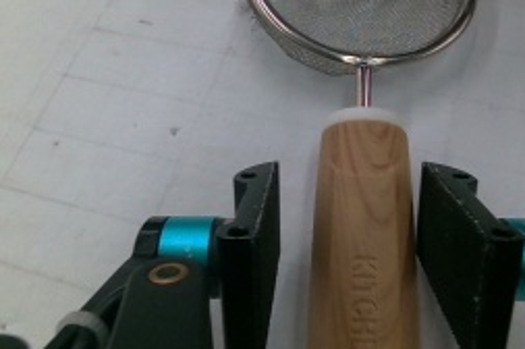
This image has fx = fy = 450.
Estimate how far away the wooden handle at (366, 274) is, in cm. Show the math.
Real size ≈ 1.9 cm
Edges: (312, 274), (413, 274)
Apparent size = 413 - 312 = 101 px
Distance = focal length · real size / apparent size = 450 · 1.9 / 101 = 8.5 cm
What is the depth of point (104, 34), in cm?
14.9
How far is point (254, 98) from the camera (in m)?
0.14
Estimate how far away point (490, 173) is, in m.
0.12
